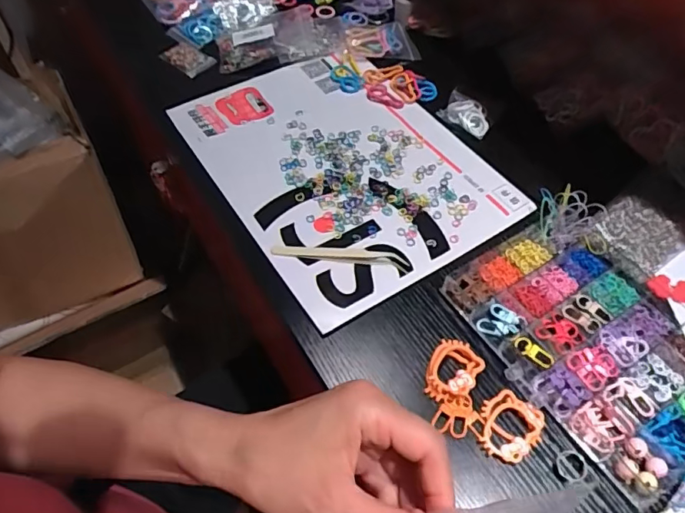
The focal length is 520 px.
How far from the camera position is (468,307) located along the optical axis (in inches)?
16.93

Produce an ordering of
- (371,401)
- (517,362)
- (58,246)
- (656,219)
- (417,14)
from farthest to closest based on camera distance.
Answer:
1. (58,246)
2. (417,14)
3. (656,219)
4. (517,362)
5. (371,401)

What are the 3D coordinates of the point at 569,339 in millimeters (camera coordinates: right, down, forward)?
(181, 66, 418)

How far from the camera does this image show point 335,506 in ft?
0.82

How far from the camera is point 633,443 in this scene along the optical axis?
365 mm

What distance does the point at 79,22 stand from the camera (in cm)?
79.7

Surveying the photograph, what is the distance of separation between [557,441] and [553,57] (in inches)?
17.29

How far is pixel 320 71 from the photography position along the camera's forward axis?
636 mm

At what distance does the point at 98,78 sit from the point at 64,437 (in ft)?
2.41

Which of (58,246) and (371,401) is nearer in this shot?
(371,401)

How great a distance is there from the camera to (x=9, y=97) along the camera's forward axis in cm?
87.5

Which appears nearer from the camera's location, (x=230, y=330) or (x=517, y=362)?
(x=517, y=362)

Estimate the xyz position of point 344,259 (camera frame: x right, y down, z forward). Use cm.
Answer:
(0.1, 0.2, 46.4)

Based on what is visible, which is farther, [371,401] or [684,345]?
[684,345]

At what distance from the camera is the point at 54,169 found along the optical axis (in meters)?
0.88

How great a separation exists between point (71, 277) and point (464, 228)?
2.624 feet

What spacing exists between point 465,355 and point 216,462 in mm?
210

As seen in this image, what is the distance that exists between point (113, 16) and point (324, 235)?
18.15 inches

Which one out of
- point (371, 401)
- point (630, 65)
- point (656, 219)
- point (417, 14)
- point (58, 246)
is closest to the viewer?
point (371, 401)

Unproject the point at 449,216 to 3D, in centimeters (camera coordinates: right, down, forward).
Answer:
(10.1, -3.7, 49.6)

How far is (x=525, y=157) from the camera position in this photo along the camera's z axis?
0.56m

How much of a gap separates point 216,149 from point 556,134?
362 mm

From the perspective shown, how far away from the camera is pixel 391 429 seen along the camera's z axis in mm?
272
